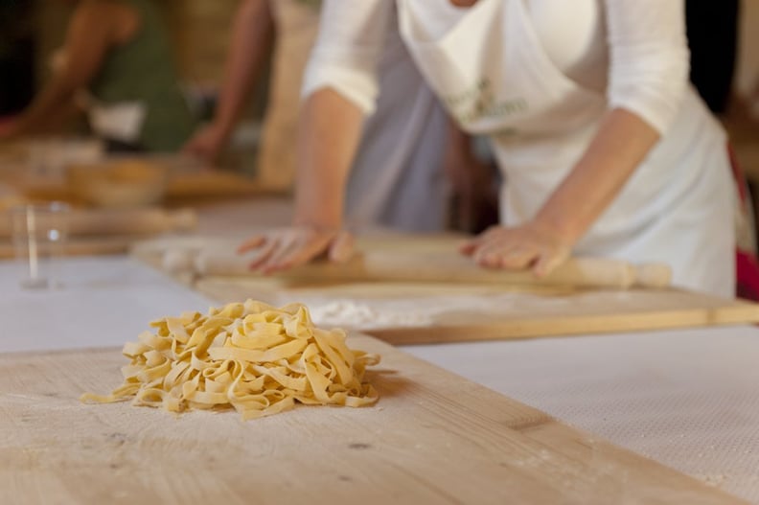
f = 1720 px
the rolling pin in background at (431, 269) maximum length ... 2.6 ft.
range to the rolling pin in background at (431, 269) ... 8.7 ft.
